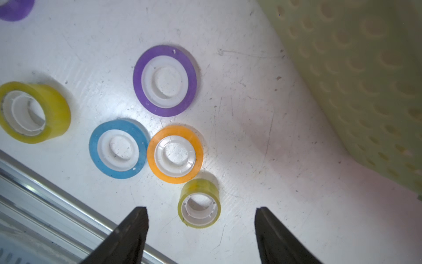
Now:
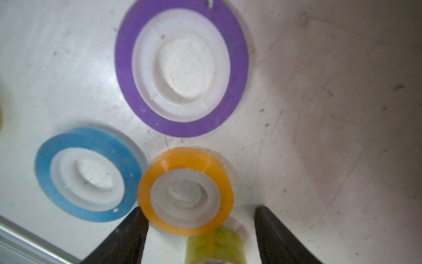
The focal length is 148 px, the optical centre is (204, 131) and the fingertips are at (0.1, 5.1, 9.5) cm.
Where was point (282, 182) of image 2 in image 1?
[232, 141]
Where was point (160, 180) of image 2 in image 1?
[160, 144]
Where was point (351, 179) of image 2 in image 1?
[272, 134]
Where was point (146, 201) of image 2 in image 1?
[152, 160]
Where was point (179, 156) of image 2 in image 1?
[169, 129]
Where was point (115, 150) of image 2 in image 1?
[133, 128]
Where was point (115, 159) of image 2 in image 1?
[133, 134]
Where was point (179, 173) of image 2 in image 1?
[170, 139]
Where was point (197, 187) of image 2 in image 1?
[181, 150]
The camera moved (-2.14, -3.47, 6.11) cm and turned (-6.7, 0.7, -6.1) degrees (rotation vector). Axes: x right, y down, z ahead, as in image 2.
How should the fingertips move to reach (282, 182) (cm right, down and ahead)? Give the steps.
In image 1: (232, 141)
Lens distortion: small
Corrected for the turn = (232, 141) rotated by (6.7, -0.7, 6.1) degrees = (230, 127)
Disparity in y = 127 - 182 = -55 px
Pixels from centre = 127 - 131 = -4 px
Depth = (focal length × move down - pixels from centre × move ahead) / disparity = (148 × (-3.47) - (-4) × 6.11) / (-55) = (-513.56 - (-24.44)) / (-55) = -489.12 / (-55) = 8.9 cm
Right of the camera ≈ 4.7 cm
Down from the camera ≈ 2.9 cm
From the fingertips = (right, down, depth) - fingertips = (4.7, 2.9, 8.9) - (0.1, 5.1, 9.5) = (4.6, -2.2, -0.6) cm
Between the fingers? no
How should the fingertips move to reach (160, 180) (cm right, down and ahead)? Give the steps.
In image 1: (160, 144)
Lens distortion: small
Corrected for the turn = (160, 144) rotated by (6.7, -0.7, 6.1) degrees = (158, 122)
Disparity in y = 122 - 180 = -58 px
Pixels from centre = 122 - 131 = -9 px
Depth = (focal length × move down - pixels from centre × move ahead) / disparity = (148 × (-3.47) - (-9) × 6.11) / (-58) = (-513.56 - (-54.99)) / (-58) = -458.57 / (-58) = 7.9 cm
Right of the camera ≈ -2.3 cm
Down from the camera ≈ 2.4 cm
From the fingertips = (right, down, depth) - fingertips = (-2.3, 2.4, 7.9) - (0.1, 5.1, 9.5) = (-2.4, -2.7, -1.6) cm
Between the fingers? no
